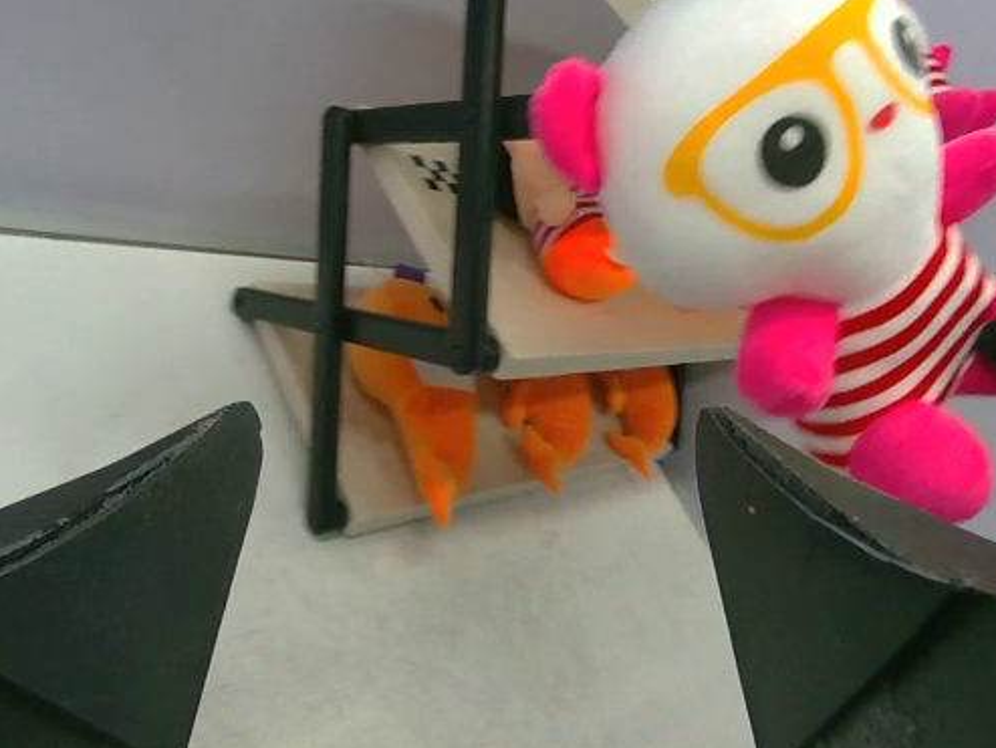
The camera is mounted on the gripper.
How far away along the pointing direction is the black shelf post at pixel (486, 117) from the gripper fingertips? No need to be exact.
12 in
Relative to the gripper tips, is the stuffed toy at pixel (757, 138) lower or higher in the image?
Higher
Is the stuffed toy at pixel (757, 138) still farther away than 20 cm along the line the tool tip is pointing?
Nope
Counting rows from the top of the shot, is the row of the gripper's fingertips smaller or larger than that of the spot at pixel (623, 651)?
Smaller
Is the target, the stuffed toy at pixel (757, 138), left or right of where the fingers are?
Right
